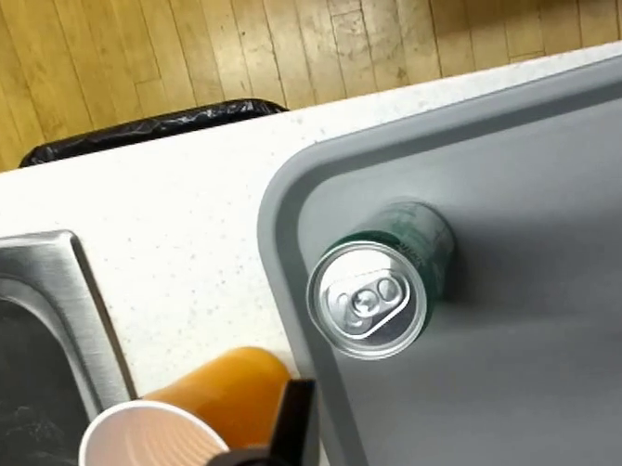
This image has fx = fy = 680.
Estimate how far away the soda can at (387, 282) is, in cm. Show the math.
True size ≈ 5.2 cm
Edges: (348, 235), (424, 327)
Size in pixels = √((424 - 348)² + (327 - 235)²) = 119 px
Distance from the camera = focal length × true size / size in pixels = 680 × 5.2 / 119 = 29.7 cm
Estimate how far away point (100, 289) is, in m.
0.453
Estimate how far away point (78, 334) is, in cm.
46.8
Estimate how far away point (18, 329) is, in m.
0.640
